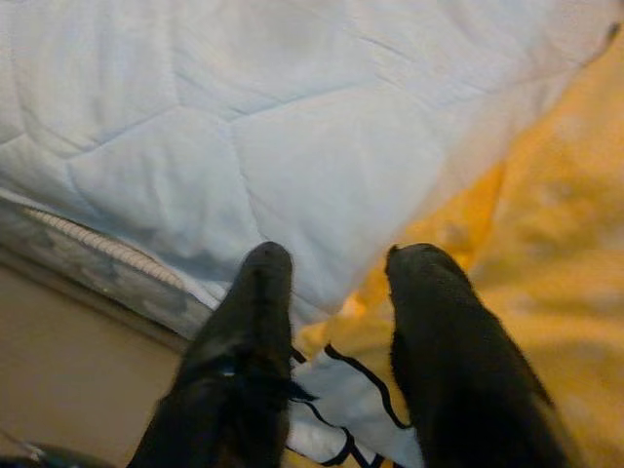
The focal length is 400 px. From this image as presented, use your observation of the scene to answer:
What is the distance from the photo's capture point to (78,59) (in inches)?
9.80

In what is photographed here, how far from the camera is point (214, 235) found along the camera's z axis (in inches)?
8.74

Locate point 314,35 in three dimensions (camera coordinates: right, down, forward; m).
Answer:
(0.004, -0.118, 0.235)

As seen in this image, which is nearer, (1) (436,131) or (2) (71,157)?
(1) (436,131)

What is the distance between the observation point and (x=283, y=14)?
0.24 m

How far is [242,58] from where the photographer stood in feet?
0.76

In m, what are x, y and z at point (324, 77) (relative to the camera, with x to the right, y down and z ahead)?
(0.009, -0.087, 0.222)

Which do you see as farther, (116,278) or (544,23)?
(116,278)

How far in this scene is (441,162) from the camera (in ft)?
0.64

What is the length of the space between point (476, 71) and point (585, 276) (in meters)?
0.12

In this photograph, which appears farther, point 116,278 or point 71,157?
point 116,278

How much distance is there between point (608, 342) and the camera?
0.15 m

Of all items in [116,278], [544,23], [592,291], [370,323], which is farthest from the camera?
[116,278]

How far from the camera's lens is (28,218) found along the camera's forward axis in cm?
31.3

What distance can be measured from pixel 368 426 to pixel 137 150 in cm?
20.8

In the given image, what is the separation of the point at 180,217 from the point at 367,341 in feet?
0.41

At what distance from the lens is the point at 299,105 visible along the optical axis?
0.713ft

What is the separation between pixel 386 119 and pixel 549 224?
0.310 feet

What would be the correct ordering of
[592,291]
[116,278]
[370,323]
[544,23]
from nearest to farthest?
1. [592,291]
2. [370,323]
3. [544,23]
4. [116,278]

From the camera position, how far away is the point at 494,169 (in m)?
0.17

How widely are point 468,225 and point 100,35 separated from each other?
250mm

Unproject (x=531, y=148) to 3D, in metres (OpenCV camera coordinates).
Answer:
(0.095, -0.035, 0.166)

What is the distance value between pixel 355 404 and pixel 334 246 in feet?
0.30
